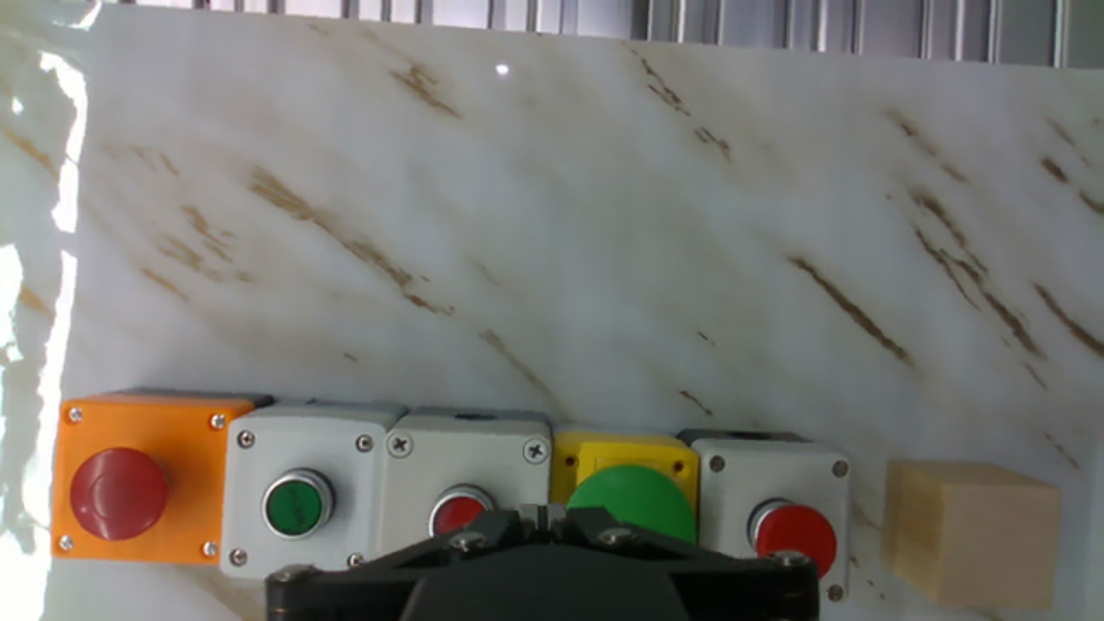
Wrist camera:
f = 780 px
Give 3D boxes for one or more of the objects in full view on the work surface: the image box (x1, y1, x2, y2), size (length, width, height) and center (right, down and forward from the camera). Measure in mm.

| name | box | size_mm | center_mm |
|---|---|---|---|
| wooden block | [881, 462, 1061, 609] | [63, 58, 65] | [210, 111, 404] |

